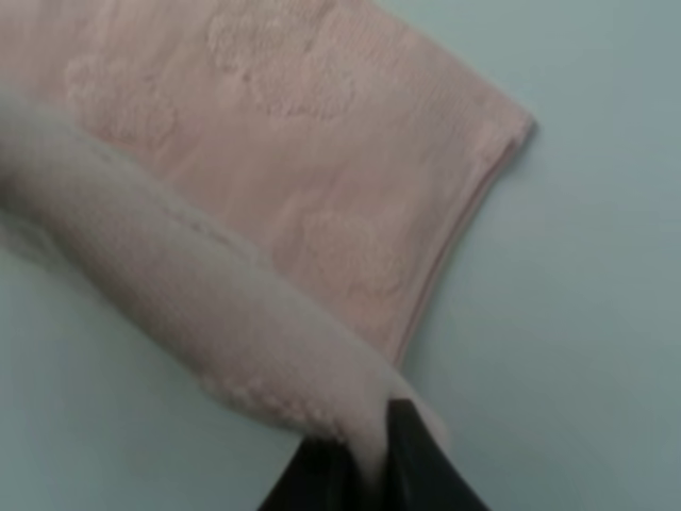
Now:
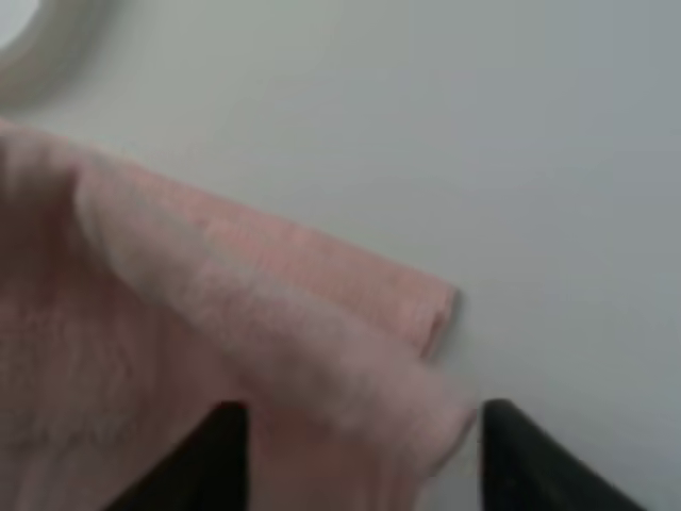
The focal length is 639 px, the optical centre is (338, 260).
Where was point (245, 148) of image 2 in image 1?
out of view
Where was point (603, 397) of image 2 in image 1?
[629, 239]
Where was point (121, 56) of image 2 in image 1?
out of view
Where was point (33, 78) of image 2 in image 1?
out of view
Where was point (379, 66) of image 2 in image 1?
out of view
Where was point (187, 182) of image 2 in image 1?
out of view
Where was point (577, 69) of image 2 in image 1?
out of view
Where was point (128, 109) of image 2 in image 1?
out of view
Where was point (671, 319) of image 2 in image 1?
out of view
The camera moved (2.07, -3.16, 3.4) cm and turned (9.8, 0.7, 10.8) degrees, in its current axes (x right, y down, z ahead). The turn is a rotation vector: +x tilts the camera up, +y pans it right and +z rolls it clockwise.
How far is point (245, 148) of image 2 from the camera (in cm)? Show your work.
Same point in image 1: out of view, so can't triangulate
Estimated depth ~ 22.1 cm
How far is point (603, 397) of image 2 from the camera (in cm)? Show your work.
Same point in image 1: (629, 239)
Lens distortion: small
With the camera's turn undone = (629, 239) rotated by (-9.8, -0.7, -10.8) degrees = (621, 294)
Disparity in y = 294 - 397 = -103 px
Pixels from centre = 294 - 260 = 34 px
Depth = (focal length * move down - pixels from centre * move ahead) / disparity = (639 * (-3.16) - 34 * 3.4) / (-103) = (-2019.24 - 115.6) / (-103) = -2134.84 / (-103) = 20.7 cm
